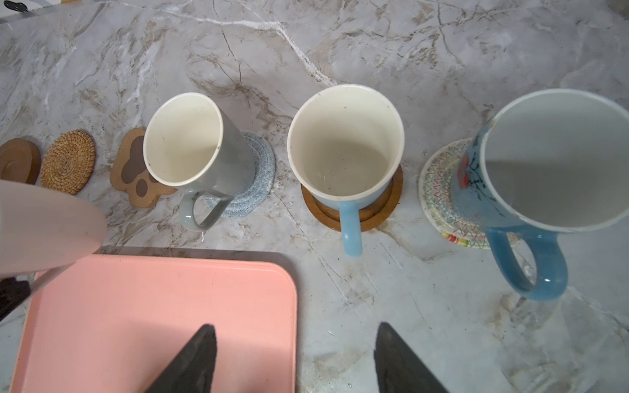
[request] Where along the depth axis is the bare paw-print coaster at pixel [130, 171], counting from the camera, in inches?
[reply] It's roughly 13.2 in from the lens.
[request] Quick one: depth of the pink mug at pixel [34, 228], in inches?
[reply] The depth is 7.7 in.
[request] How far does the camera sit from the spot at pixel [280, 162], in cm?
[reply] About 30.6 cm from the camera.
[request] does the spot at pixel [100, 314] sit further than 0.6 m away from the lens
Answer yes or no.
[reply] no
